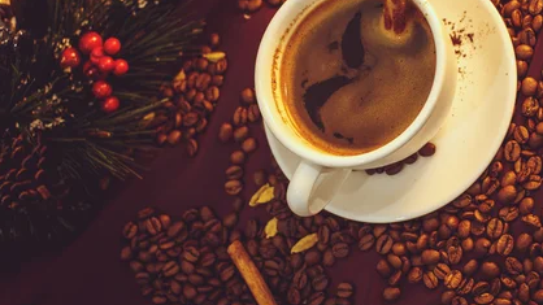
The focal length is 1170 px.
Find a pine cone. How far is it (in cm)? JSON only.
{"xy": [21, 175], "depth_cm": 65.4}
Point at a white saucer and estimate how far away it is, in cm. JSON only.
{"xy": [468, 105], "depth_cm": 62.5}
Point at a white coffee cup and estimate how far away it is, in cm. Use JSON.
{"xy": [276, 114], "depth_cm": 60.4}
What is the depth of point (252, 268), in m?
0.673
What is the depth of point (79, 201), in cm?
69.9
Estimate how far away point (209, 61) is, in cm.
70.1
